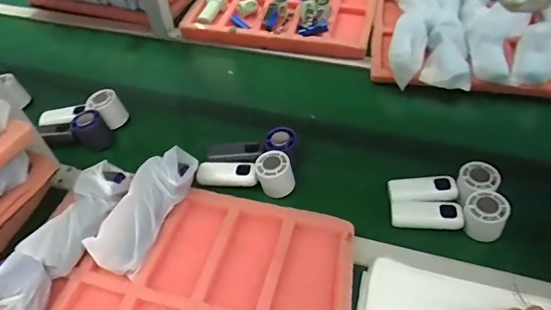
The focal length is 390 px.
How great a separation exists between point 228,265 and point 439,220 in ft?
0.992

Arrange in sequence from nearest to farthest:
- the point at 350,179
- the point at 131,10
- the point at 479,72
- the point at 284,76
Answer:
the point at 350,179
the point at 479,72
the point at 284,76
the point at 131,10

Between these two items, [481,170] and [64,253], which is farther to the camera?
[481,170]

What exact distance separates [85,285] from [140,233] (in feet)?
0.308

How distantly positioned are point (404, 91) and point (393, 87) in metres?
0.024

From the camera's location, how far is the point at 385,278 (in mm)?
515

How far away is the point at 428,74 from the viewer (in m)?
0.793

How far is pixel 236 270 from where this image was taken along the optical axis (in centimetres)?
52.1

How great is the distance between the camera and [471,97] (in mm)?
728

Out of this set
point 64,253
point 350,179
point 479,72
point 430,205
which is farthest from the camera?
point 479,72

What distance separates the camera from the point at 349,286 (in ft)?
1.624

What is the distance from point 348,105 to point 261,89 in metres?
0.194

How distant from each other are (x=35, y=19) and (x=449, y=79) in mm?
1022

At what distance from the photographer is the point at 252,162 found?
2.038 feet

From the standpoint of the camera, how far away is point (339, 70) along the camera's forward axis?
2.641 ft

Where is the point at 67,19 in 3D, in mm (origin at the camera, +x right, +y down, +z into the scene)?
(-542, -354, 1021)

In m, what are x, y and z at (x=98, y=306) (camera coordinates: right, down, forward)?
(-0.225, 0.193, 0.499)

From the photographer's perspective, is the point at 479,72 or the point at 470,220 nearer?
the point at 470,220

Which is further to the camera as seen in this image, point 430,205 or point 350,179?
point 350,179

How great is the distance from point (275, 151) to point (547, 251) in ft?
1.351

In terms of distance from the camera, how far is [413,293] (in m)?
0.496

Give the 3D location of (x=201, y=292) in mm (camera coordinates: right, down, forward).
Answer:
(-94, 174, 497)

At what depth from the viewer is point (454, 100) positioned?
72.9cm
